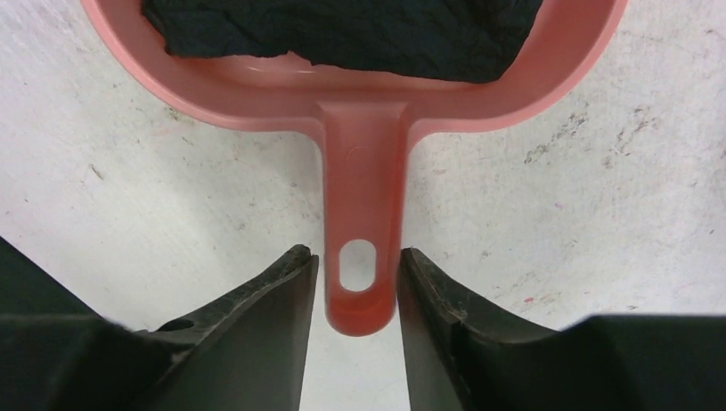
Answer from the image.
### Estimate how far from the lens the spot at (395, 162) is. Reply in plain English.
Somewhere near 119 millimeters.

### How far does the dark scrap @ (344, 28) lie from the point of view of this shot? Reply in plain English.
About 118 millimeters from the camera.

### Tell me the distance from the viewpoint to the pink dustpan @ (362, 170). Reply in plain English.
Maybe 119 millimeters.

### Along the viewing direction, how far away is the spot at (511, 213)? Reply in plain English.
I'd estimate 182 millimeters.

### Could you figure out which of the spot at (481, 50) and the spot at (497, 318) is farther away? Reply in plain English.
Farther: the spot at (481, 50)

